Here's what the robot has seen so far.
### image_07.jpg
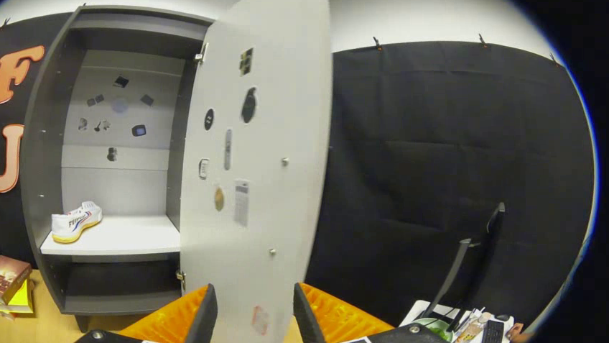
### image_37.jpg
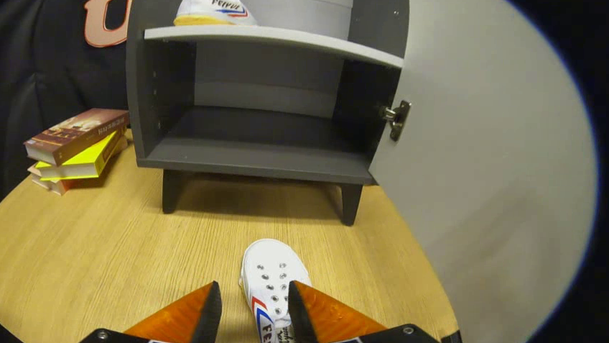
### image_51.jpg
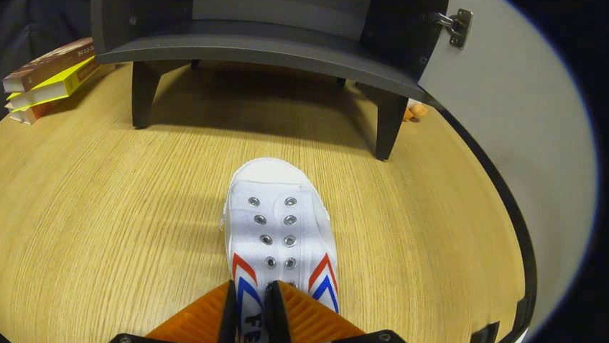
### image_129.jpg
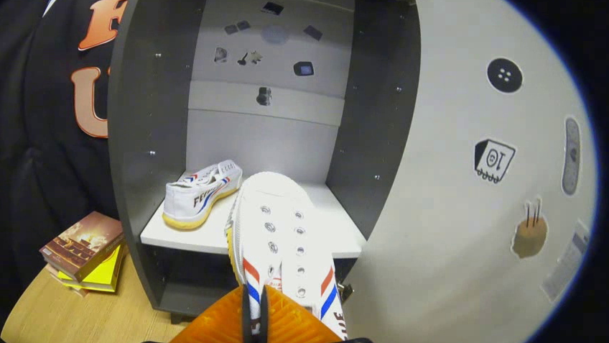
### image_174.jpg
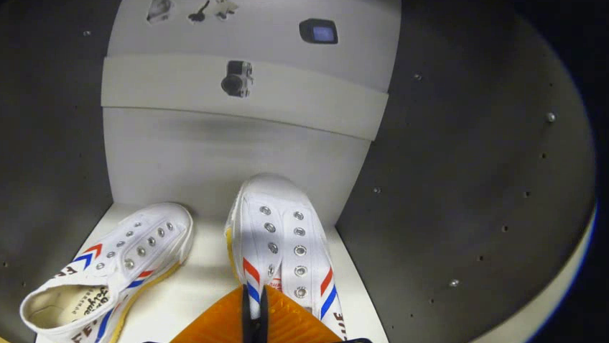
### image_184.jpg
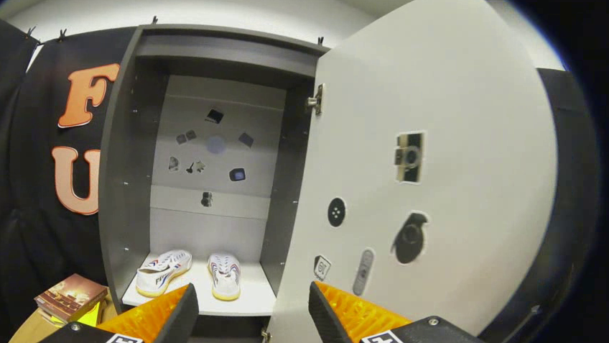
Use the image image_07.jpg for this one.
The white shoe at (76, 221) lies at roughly 304 millimeters from the camera.
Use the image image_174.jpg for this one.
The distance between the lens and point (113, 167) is 237 millimeters.
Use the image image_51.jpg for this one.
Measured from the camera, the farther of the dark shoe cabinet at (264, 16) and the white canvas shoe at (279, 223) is the dark shoe cabinet.
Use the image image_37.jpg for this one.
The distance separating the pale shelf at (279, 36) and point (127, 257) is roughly 374 millimeters.
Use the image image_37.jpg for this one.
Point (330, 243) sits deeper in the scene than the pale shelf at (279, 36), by 141 millimeters.
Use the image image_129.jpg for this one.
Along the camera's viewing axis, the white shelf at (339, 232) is 375 millimeters out.
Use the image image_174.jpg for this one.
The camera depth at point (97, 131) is 197 millimeters.
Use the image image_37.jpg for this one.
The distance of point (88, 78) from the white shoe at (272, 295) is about 789 millimeters.
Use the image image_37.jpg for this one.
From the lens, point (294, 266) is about 263 millimeters away.
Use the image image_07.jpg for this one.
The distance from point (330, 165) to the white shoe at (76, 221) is 1023 millimeters.
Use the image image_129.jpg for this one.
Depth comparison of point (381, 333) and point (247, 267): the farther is point (381, 333).
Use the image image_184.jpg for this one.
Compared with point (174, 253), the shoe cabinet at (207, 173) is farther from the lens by 147 millimeters.
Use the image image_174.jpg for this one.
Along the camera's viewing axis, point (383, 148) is 284 millimeters out.
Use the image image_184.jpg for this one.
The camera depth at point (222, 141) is 641 millimeters.
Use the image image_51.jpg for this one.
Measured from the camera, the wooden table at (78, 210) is 138 millimeters away.
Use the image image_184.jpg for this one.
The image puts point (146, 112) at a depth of 428 millimeters.
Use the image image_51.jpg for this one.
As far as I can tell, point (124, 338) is 46 millimeters from the camera.
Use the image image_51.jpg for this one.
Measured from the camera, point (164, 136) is 234 millimeters away.
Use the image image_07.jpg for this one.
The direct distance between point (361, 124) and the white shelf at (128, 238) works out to 994 millimeters.
